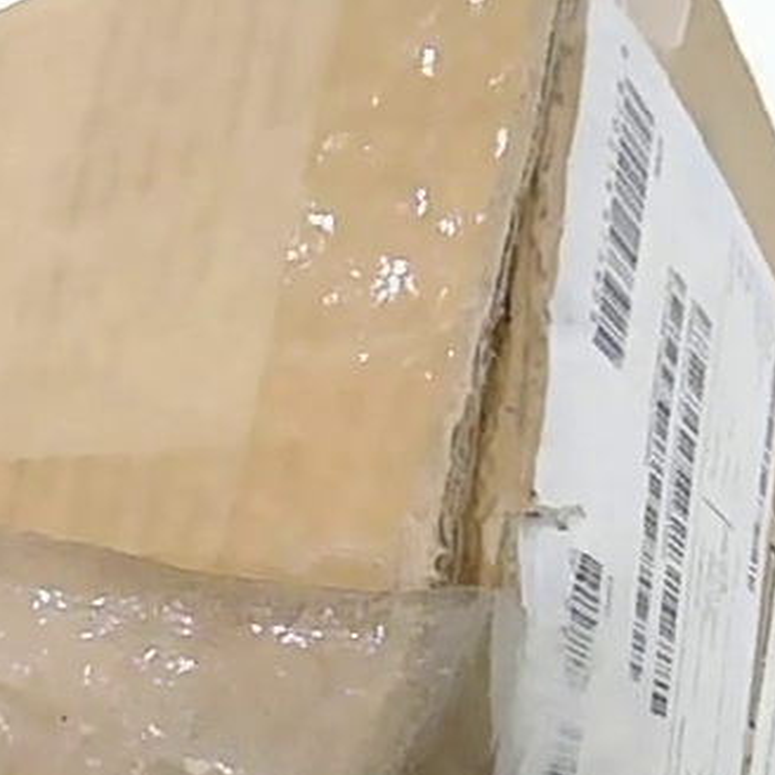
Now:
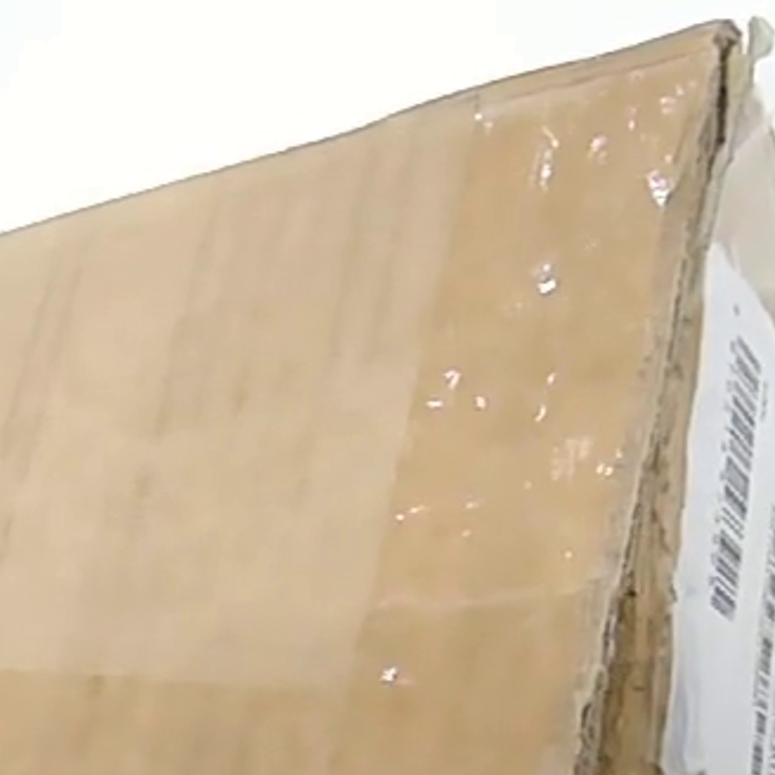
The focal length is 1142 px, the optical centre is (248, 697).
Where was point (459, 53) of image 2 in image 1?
out of view
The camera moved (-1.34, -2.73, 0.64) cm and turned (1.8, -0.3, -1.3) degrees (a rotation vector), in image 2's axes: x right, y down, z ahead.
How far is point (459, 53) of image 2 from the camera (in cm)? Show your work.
In image 1: out of view, so can't triangulate
Estimated depth ≈ 34.2 cm
